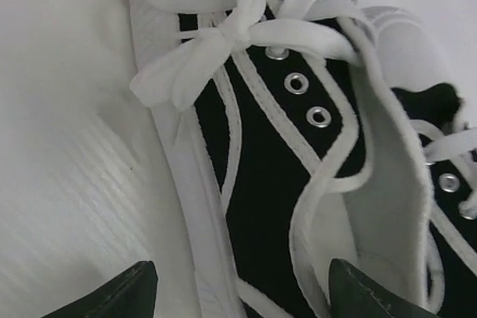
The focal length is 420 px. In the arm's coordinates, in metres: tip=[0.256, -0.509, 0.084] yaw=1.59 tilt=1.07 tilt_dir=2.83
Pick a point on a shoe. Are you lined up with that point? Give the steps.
Shoe: at (262, 86)
Where the gripper would land if it went straight down: (222, 270)
Offset right in the picture ≈ 0.002 m
Offset up in the picture ≈ 0.064 m
Picture right, in the arm's axes = (cos(yaw), sin(yaw)) = (cos(1.59), sin(1.59)) = (-0.019, 1.000)
Picture up, in the arm's axes = (-sin(yaw), cos(yaw)) = (-1.000, -0.019)
Move = offset right × picture right + offset up × picture up = 0.002 × (-0.019, 1.000) + 0.064 × (-1.000, -0.019) = (-0.064, 0.001) m
Goal = tip + move = (0.256, -0.509) + (-0.064, 0.001) = (0.192, -0.508) m
Length of the move = √((-0.064)² + 0.001²) = 0.064 m
Lined up (within 0.02 m)? 0.064 ≥ 0.02, so no
